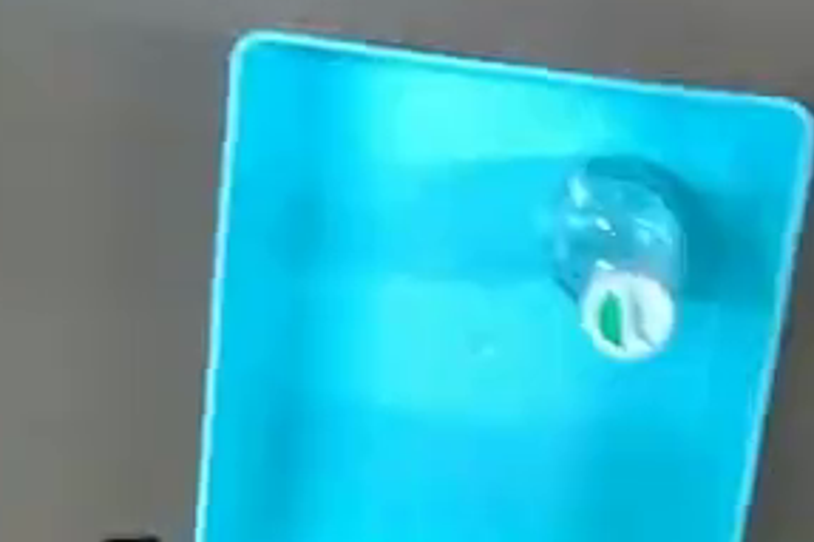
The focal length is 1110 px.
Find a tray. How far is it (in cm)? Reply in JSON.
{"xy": [279, 444], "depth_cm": 57.5}
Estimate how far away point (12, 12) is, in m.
0.546
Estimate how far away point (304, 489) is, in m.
0.592
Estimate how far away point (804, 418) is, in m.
0.582
